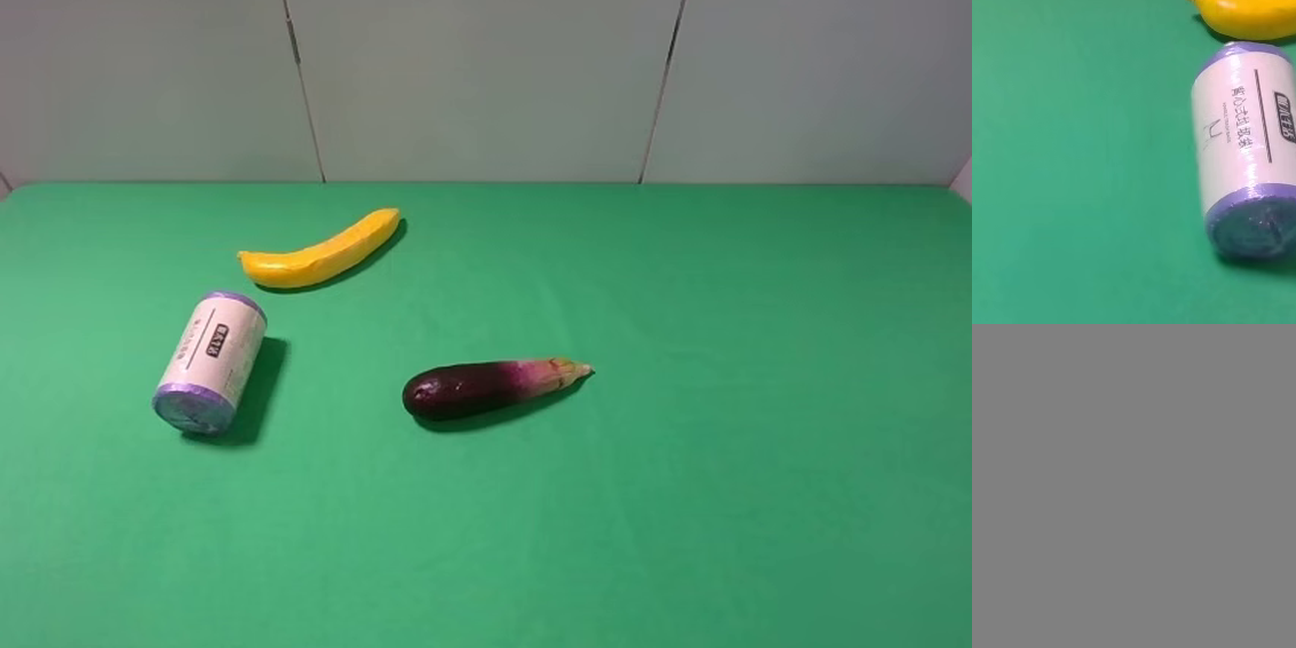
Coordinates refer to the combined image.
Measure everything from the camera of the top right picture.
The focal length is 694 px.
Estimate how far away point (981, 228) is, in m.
0.425
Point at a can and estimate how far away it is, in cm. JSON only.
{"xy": [1256, 155], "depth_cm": 36.7}
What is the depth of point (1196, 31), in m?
0.509
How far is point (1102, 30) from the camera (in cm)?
51.3
